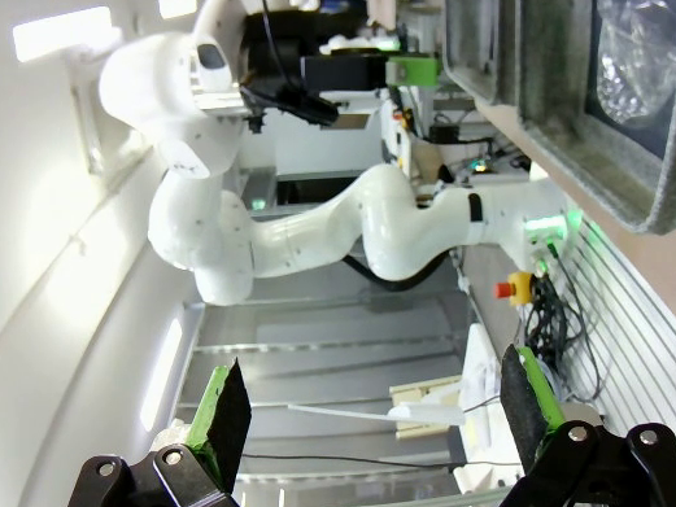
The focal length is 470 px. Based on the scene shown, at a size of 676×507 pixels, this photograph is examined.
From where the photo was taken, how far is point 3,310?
5.038ft

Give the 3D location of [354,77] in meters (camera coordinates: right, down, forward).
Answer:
(0.013, -0.142, 0.367)

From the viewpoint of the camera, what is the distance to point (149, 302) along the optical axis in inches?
116.61

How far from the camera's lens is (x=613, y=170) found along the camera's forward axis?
42.0 cm

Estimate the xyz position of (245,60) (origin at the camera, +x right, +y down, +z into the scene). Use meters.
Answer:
(-0.081, -0.167, 0.384)

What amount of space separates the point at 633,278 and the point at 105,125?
2699 mm

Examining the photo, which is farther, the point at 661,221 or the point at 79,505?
the point at 661,221

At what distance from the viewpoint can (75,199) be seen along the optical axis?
6.981 ft

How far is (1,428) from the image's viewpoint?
1416 millimetres

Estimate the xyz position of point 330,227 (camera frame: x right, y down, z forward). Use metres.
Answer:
(-0.014, -0.045, 0.824)

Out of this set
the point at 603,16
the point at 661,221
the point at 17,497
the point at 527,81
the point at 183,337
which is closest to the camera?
the point at 661,221

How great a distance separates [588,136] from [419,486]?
3.074 metres

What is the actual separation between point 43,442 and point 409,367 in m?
2.857

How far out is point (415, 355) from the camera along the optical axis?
392.9cm

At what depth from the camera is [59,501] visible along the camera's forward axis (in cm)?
162.6

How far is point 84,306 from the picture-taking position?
84.76 inches

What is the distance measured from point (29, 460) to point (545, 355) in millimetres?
1913

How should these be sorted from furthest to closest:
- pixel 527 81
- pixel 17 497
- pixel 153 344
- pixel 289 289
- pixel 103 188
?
pixel 289 289 → pixel 153 344 → pixel 103 188 → pixel 17 497 → pixel 527 81

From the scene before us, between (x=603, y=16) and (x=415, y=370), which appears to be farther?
(x=415, y=370)

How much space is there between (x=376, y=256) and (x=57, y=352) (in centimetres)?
176.0

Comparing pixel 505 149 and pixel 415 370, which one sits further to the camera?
pixel 415 370

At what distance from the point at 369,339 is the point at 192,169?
3659 mm

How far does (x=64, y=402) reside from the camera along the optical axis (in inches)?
73.85
